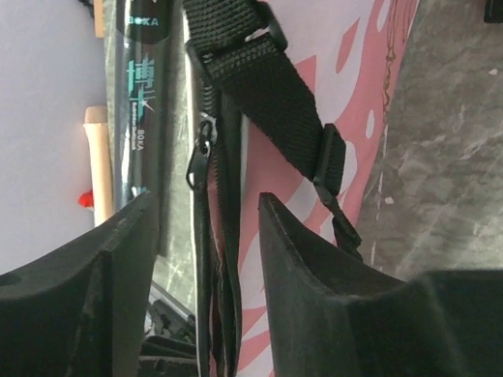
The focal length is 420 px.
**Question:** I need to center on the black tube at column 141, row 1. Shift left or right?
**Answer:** Left.

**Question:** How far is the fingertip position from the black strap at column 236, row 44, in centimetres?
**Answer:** Approximately 5.9 cm.

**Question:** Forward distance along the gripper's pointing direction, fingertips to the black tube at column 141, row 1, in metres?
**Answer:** Approximately 0.355 m.

